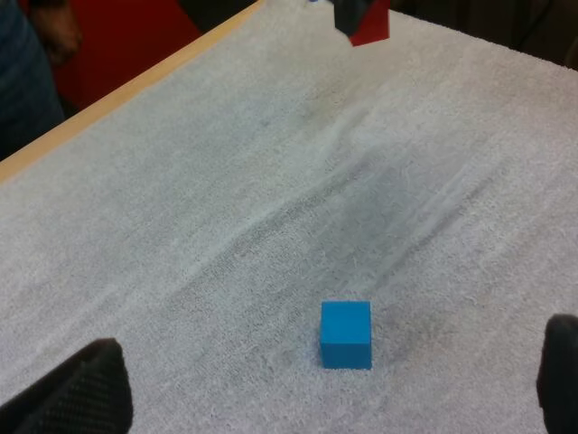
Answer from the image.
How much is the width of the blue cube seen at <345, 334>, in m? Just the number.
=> 0.040
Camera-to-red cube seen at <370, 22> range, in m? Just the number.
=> 0.520
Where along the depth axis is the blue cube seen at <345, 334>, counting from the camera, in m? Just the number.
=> 0.425
